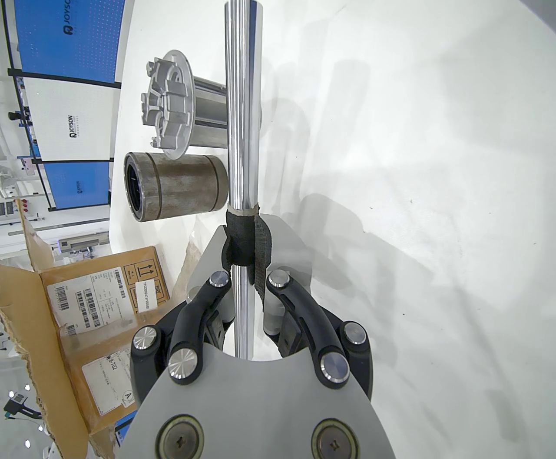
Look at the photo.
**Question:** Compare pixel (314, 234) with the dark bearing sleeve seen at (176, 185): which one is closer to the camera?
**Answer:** Pixel (314, 234), I think.

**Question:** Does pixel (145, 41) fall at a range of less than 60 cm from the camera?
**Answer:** yes

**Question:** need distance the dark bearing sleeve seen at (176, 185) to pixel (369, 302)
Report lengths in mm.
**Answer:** About 144 mm apart.

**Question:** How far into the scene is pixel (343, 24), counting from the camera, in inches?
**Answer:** Close to 3.6 in.

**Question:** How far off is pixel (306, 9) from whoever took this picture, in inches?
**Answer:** Around 4.0 in.

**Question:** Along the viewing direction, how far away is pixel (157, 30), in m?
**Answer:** About 0.224 m from the camera.

